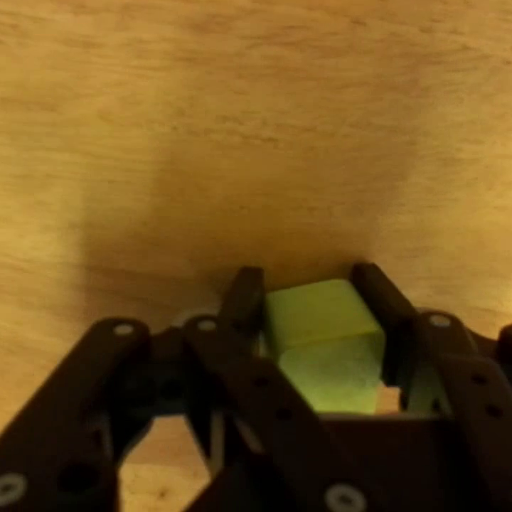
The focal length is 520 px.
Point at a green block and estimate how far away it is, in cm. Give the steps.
Position in the image: (325, 336)
Endpoints: (265, 343), (383, 347)
Size in pixels = sqrt((383 - 265)^2 + (347 - 343)^2) = 118 px
Real size: about 3.1 cm
Depth = focal length * real size / size in pixels = 520 * 3.1 / 118 = 13.7 cm
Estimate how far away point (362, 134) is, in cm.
15.0
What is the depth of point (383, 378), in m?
0.143
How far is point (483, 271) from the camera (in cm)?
17.1
